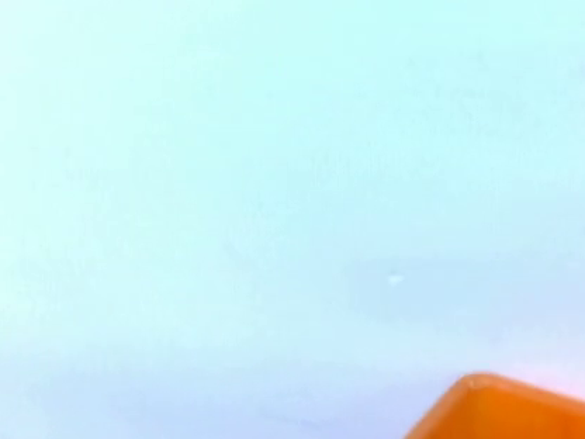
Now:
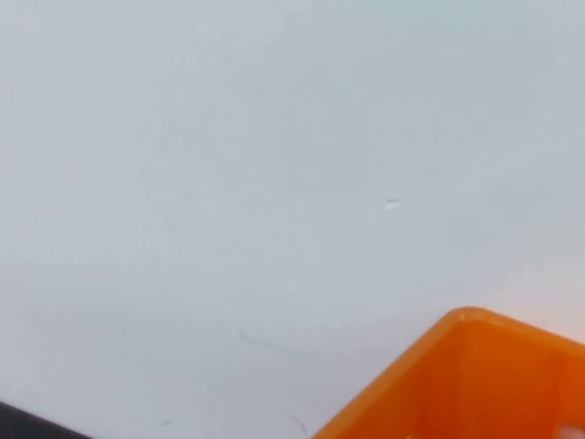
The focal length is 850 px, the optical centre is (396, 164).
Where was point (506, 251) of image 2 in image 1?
[509, 307]
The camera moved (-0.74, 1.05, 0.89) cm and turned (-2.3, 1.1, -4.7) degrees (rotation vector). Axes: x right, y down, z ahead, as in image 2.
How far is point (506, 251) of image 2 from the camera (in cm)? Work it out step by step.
In image 1: (509, 307)
Lens distortion: small
Without the rotation = (509, 307) rotated by (2.3, -1.1, 4.7) degrees = (481, 280)
Shift in y = 280 - 251 = 29 px
Pixels from centre = 280 - 164 = 116 px
Depth = (focal length * move down - pixels from centre * move ahead) / shift = (850 * 1.05 - 116 * 0.89) / 29 = (892.5 - 103.24) / 29 = 789.26 / 29 = 27.2 cm
